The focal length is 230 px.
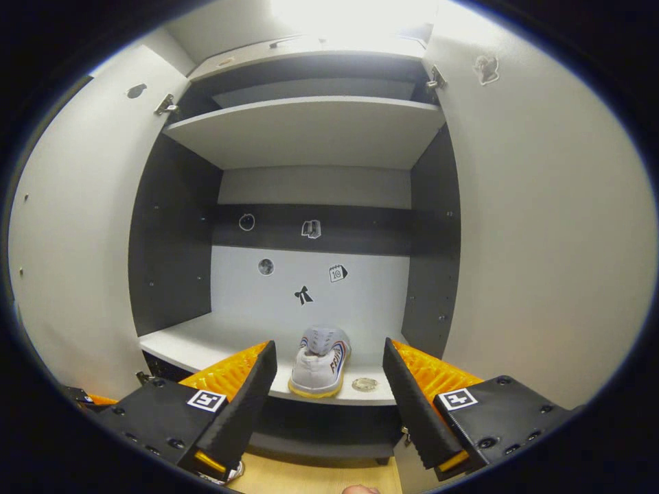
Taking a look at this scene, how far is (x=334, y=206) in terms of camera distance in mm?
480

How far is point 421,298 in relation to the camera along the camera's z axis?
1.192ft

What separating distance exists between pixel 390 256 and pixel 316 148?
0.302 m

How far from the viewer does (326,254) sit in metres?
0.477

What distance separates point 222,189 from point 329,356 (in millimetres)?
503

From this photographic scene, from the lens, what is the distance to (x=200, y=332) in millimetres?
359

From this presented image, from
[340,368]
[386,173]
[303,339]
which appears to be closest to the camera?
[340,368]

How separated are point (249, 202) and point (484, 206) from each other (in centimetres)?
48.3

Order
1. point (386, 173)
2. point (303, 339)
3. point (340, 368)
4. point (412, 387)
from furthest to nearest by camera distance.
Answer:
point (386, 173) > point (303, 339) > point (340, 368) > point (412, 387)

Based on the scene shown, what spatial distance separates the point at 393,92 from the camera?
344 mm

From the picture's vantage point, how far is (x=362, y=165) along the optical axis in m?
0.472

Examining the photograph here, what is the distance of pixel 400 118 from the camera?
10.61 inches

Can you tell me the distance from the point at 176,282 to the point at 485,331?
19.85 inches

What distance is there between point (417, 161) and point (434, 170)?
0.120 meters

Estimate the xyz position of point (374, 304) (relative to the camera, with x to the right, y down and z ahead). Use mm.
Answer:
(100, 146, 465)

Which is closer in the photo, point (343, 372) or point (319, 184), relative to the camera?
point (343, 372)

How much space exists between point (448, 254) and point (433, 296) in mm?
86

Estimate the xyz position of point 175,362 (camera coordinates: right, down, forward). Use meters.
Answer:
(-0.234, 0.196, 0.224)

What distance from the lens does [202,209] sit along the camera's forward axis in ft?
1.471

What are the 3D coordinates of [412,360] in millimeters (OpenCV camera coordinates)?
(49, 76, 107)

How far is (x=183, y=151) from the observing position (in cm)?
33.9

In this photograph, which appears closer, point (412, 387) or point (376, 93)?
point (412, 387)

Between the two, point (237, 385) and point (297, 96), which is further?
point (297, 96)
